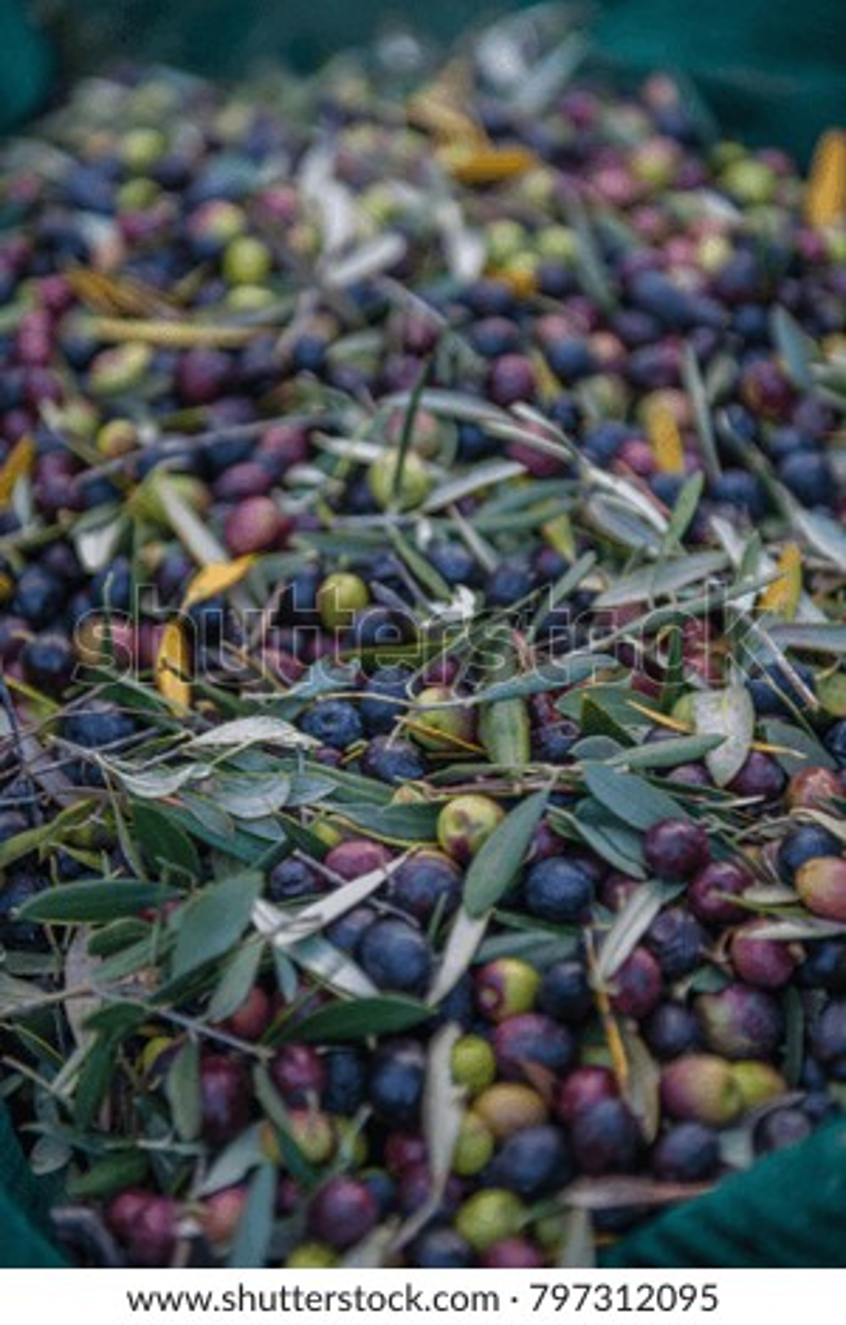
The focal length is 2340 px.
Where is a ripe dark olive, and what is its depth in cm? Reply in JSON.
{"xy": [740, 1021], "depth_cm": 52.2}
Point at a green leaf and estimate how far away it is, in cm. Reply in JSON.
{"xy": [94, 900], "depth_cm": 54.7}
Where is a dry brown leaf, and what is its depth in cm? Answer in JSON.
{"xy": [173, 666], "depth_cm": 60.1}
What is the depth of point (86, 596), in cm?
64.7
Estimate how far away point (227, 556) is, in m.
0.647
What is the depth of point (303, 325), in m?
0.710
